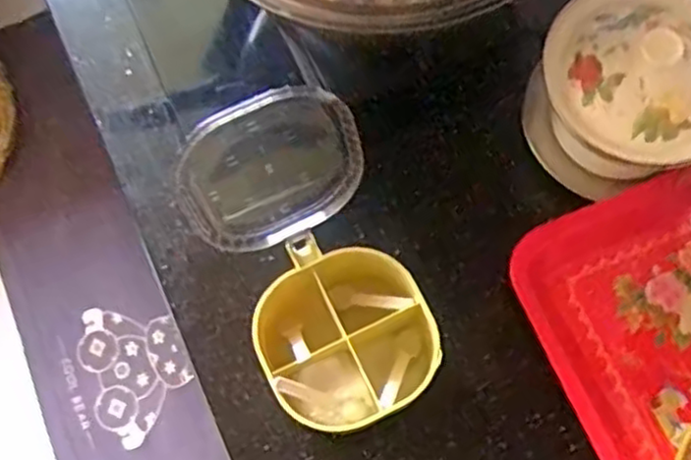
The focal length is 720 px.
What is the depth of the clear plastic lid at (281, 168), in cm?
54.4
